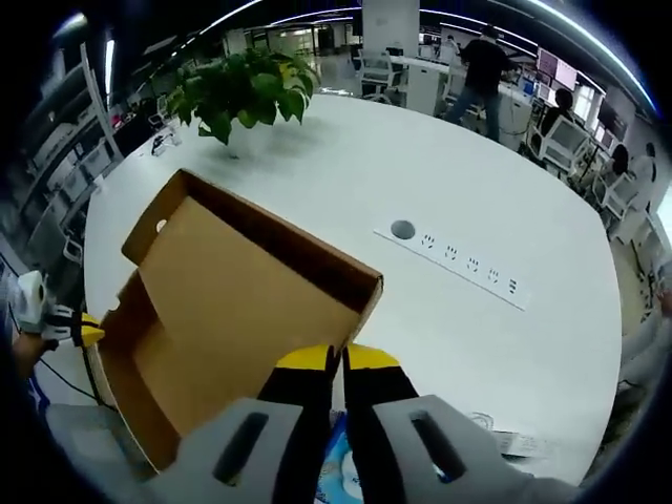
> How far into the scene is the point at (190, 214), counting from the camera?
In this image, the depth of the point at (190, 214) is roughly 9.2 inches.
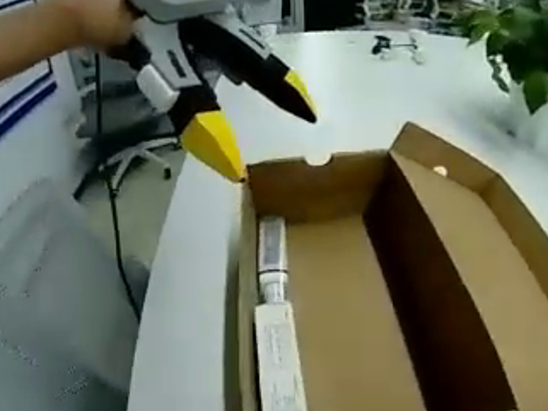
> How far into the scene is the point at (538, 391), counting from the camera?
In this image, the depth of the point at (538, 391) is roughly 6.1 inches.
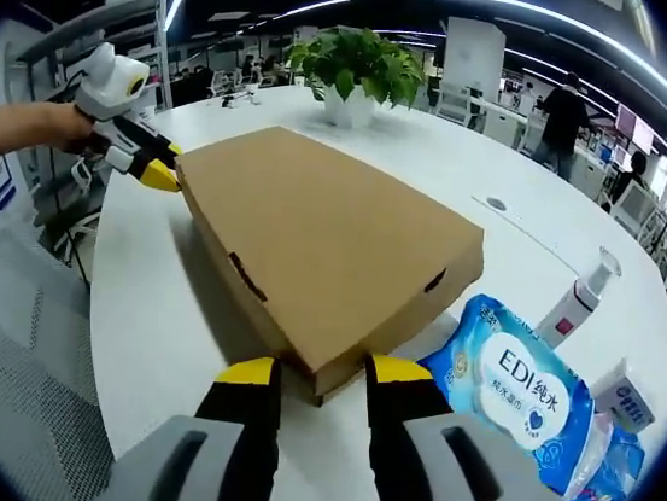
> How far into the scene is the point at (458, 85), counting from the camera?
In this image, the depth of the point at (458, 85) is roughly 155.2 inches.
